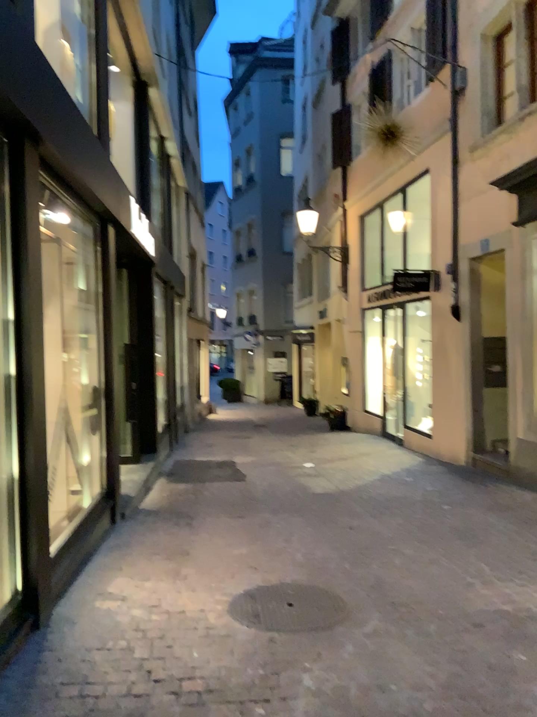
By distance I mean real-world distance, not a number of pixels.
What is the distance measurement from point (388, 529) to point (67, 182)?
3.47 m

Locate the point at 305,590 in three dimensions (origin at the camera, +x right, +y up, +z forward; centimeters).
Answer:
(22, -140, 348)

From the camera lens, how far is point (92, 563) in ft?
13.1

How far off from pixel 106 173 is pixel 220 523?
9.37 ft

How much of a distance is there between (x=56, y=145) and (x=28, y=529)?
80.4 inches

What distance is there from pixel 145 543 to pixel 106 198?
2.50m

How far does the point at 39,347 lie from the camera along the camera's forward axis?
10.0 ft

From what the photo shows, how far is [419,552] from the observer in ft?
13.9

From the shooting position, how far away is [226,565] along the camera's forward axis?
404 cm

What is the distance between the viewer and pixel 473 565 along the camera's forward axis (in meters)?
3.97

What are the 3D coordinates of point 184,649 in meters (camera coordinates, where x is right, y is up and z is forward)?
(-0.39, -1.42, 2.83)

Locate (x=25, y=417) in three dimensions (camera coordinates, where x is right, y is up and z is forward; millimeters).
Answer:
(-1221, -336, 3000)

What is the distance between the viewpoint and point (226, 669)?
264 centimetres

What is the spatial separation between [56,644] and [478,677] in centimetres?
194

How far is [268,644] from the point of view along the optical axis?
286cm

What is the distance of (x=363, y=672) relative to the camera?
261cm

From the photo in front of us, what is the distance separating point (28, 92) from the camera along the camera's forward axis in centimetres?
269
